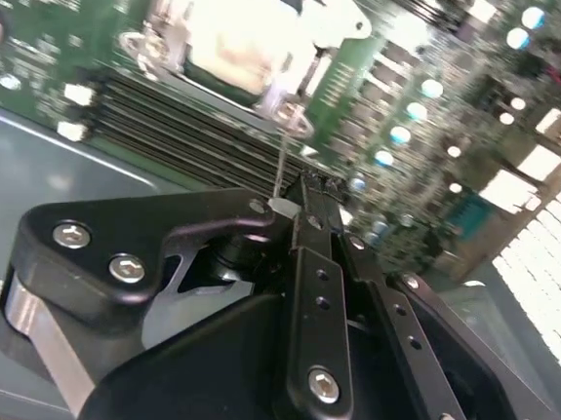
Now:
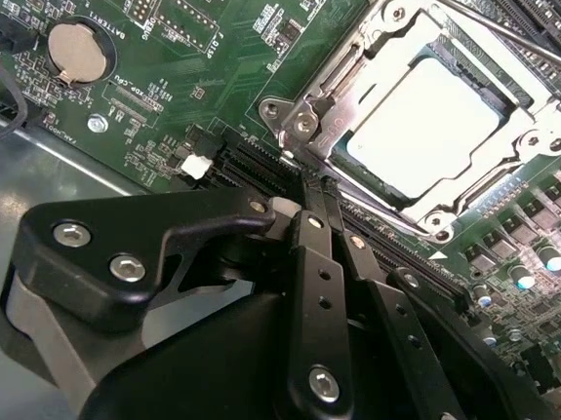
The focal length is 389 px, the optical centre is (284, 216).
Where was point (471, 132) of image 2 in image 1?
[279, 26]
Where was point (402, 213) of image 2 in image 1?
[258, 112]
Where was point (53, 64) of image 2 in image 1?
out of view
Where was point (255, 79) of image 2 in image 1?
[111, 20]
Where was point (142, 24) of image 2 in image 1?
out of view
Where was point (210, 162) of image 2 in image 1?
[92, 91]
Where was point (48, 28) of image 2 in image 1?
out of view
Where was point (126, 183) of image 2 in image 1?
[43, 129]
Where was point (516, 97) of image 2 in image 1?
out of view
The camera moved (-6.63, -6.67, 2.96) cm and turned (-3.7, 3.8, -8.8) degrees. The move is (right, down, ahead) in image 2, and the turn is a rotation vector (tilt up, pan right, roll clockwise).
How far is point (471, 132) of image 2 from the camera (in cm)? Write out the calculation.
In image 1: (279, 26)
Lens distortion: small
Corrected for the turn = (279, 26) rotated by (3.7, -3.8, 8.8) degrees = (285, -7)
Shift in x = 285 - 471 = -186 px
Pixels from centre = 285 - 284 = 1 px
Depth = (focal length × move right - pixels from centre × move ahead) / shift = (389 × (-6.63) - 1 × 2.96) / (-186) = (-2579.07 - 2.96) / (-186) = -2582.03 / (-186) = 13.9 cm
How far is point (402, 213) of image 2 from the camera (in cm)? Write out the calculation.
In image 1: (258, 112)
Lens distortion: small
Corrected for the turn = (258, 112) rotated by (3.7, -3.8, 8.8) degrees = (250, 79)
Shift in x = 250 - 402 = -152 px
Pixels from centre = 250 - 284 = -34 px
Depth = (focal length × move right - pixels from centre × move ahead) / shift = (389 × (-6.63) - (-34) × 2.96) / (-152) = (-2579.07 - (-100.64)) / (-152) = -2478.43 / (-152) = 16.3 cm
